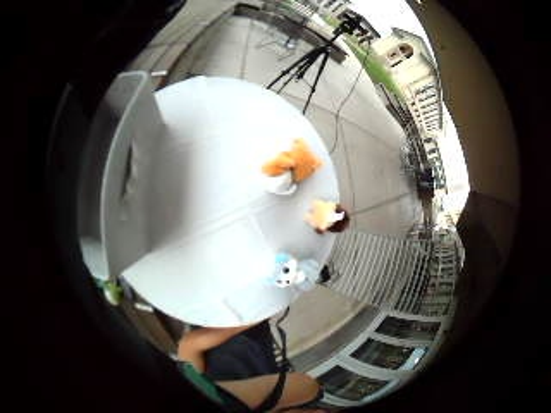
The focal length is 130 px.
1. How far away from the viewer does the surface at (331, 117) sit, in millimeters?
Roughly 1727 mm from the viewpoint.
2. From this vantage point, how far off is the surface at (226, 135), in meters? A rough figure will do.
It's about 0.32 m away.
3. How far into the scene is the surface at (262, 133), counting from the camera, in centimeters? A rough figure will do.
Roughly 36 cm.
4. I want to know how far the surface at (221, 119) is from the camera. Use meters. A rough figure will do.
The depth is 0.31 m.
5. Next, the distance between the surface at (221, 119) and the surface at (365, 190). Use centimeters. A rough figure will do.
230 cm or so.
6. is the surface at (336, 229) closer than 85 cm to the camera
yep
